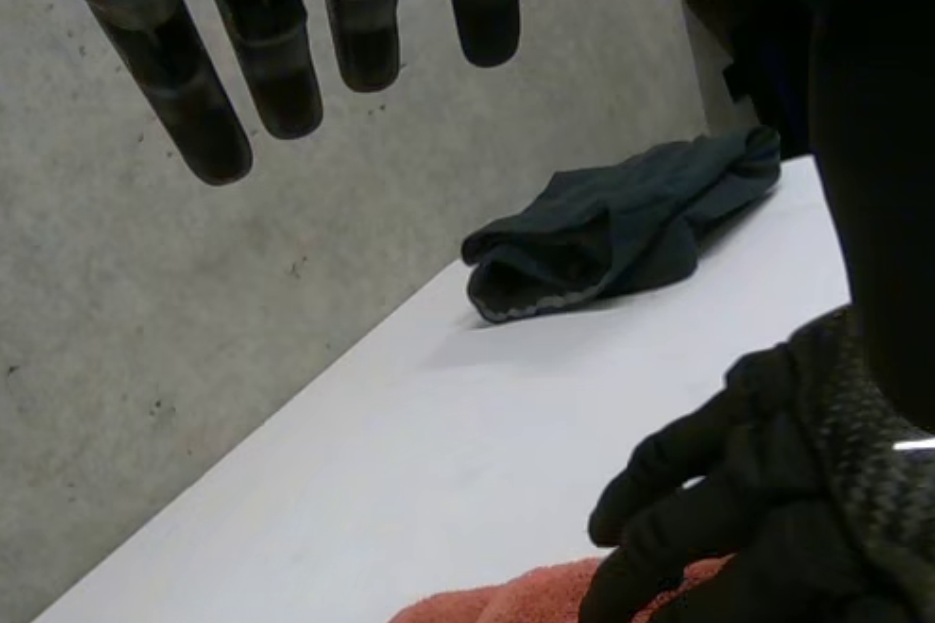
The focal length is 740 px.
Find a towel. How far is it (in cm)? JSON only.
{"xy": [616, 231], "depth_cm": 53.3}
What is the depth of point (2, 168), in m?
0.589
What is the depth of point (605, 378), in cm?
48.0
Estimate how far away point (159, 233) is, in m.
0.681
